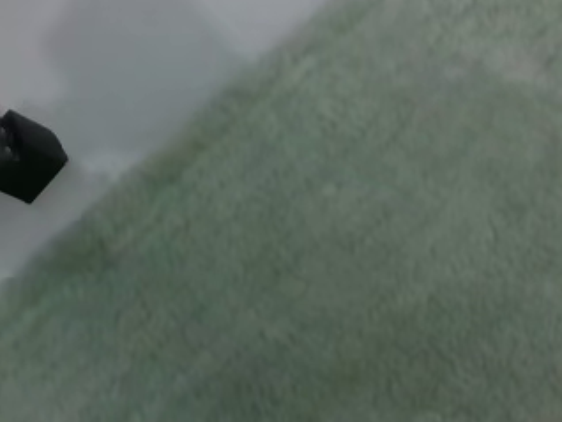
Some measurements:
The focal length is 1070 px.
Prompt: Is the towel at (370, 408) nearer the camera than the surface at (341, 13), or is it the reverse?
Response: The towel at (370, 408)

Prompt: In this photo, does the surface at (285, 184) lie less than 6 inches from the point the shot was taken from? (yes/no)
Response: No

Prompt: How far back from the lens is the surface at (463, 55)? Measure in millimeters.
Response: 343 millimeters

